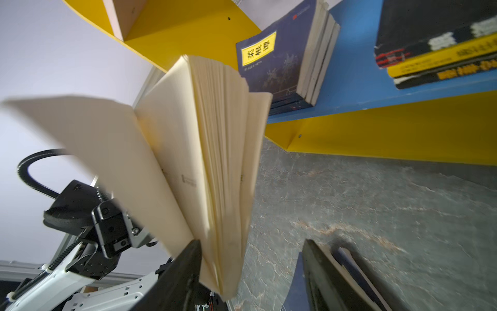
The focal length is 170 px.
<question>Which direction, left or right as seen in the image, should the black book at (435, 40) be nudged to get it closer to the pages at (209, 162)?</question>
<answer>Left</answer>
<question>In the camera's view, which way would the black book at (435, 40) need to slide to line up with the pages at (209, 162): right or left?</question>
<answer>Left</answer>
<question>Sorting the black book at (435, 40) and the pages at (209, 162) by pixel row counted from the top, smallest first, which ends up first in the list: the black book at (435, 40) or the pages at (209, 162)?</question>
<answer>The black book</answer>
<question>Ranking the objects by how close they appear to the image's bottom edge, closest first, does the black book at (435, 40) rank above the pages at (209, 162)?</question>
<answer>No</answer>
